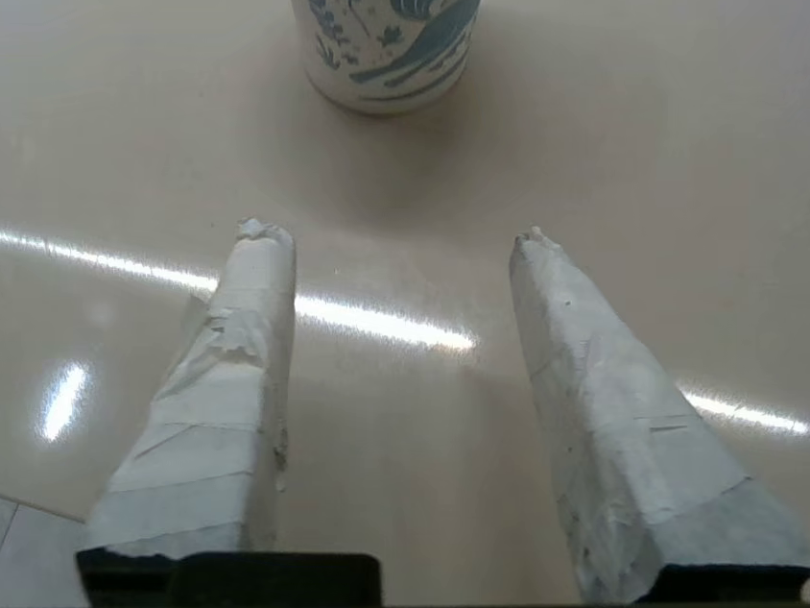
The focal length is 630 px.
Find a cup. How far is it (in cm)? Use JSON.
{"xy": [388, 31], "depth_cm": 16.3}
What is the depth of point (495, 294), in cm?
17.4
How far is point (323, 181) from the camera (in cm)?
19.2
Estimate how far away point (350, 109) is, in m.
0.20
